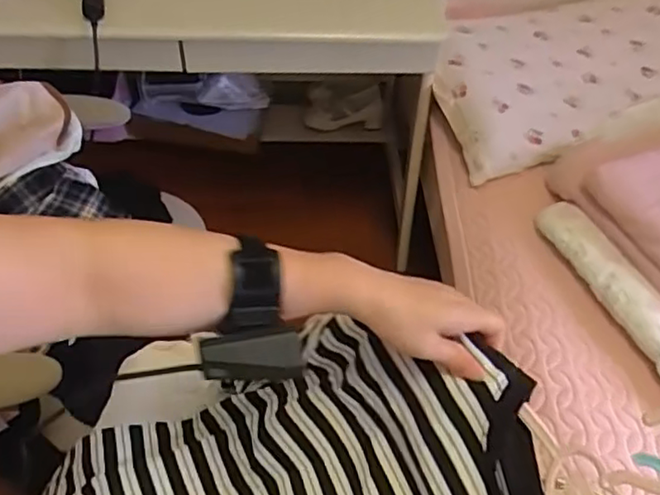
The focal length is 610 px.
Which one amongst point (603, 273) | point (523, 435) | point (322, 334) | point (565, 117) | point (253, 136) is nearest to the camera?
point (523, 435)

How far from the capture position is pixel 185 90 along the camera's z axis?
1.523m

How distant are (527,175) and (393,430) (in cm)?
78.2

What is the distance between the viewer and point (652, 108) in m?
1.228

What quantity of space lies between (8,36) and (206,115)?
62.4 centimetres

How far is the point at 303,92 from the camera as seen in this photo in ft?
5.414

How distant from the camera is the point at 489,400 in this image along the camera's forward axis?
46.3 cm

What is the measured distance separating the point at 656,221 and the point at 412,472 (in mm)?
671

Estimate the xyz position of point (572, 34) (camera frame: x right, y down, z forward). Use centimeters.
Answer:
(52.7, -46.3, 131.8)

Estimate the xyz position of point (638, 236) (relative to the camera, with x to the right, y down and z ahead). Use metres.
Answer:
(0.479, -0.019, 0.975)

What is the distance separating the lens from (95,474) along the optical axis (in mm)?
560

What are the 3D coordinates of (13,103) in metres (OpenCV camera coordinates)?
(-0.530, -0.240, 0.998)

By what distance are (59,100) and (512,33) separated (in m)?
0.921

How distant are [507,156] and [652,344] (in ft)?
1.354

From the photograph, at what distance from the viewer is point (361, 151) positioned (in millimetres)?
1707

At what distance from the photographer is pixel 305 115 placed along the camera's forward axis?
1622 mm

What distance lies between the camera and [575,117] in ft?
3.956

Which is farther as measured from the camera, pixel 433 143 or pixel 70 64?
pixel 433 143

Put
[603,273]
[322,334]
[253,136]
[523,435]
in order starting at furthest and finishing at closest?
[253,136], [603,273], [322,334], [523,435]

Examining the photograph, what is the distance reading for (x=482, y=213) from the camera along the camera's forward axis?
115.4 centimetres

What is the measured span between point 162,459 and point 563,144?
928mm

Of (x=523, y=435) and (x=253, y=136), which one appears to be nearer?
(x=523, y=435)
